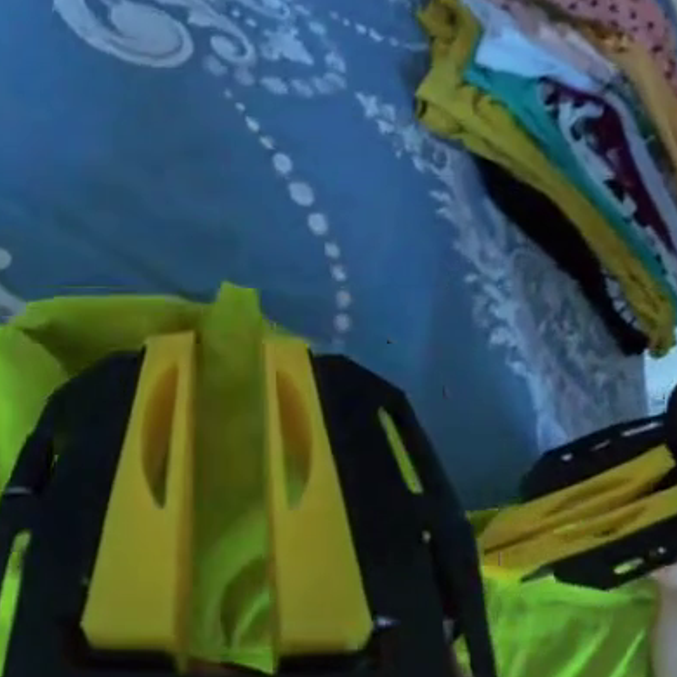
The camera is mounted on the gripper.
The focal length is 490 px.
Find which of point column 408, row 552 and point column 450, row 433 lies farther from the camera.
point column 450, row 433

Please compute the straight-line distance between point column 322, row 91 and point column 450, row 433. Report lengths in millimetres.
226

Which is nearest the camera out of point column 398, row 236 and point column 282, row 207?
point column 282, row 207

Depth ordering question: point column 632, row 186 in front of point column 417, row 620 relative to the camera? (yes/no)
No

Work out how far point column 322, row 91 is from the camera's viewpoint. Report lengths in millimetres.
300

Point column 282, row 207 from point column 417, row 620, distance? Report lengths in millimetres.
208

